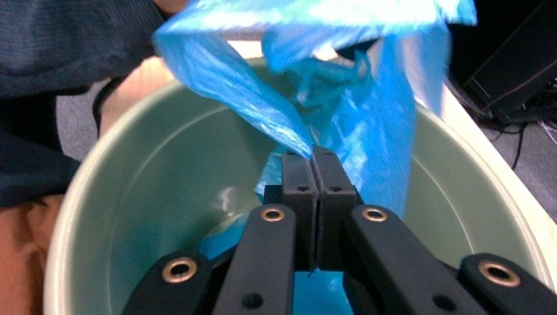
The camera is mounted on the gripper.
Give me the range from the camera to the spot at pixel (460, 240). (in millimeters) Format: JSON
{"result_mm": 175}

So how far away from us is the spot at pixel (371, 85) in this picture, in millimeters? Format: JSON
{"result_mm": 139}

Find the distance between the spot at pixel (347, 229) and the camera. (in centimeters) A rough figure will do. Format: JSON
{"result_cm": 7}

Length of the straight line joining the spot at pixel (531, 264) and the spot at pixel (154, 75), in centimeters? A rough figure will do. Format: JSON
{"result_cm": 47}

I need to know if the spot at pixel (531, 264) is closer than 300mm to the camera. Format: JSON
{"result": true}

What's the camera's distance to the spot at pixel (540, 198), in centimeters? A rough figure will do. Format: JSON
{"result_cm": 128}

